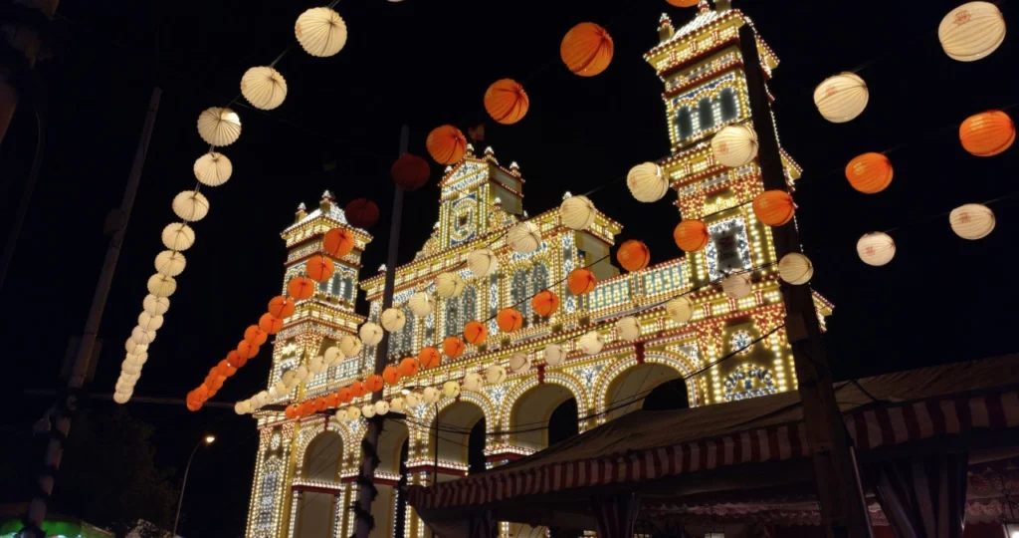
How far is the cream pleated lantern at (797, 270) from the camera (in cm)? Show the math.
Endpoints: (777, 269), (814, 269)
Physical span ≈ 28.9 cm
Span in the image = 814 − 777 = 37 px
Focal length ≈ 610 px
Distance from the camera = focal length × physical span ÷ span in the image = 610 × 28.9 ÷ 37 = 476.5 cm
